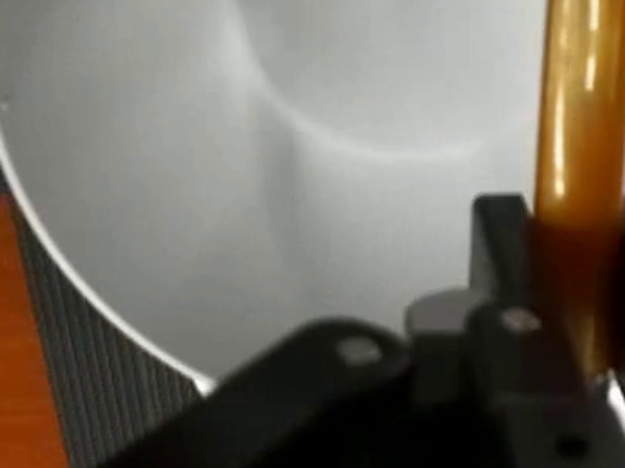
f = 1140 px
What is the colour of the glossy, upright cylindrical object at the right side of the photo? The glossy cylindrical object is amber-brown.
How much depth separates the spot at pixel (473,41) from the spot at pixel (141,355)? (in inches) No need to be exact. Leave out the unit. 38
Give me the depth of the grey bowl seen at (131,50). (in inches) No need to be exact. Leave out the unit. 10
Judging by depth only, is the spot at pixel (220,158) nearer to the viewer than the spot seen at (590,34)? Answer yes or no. No
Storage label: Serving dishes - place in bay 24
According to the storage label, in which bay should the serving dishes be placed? Bay 24
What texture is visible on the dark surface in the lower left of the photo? Narrow parallel ridges
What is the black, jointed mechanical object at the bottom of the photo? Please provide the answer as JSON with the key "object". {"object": "gripper"}
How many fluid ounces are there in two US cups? 16 US fluid ounces
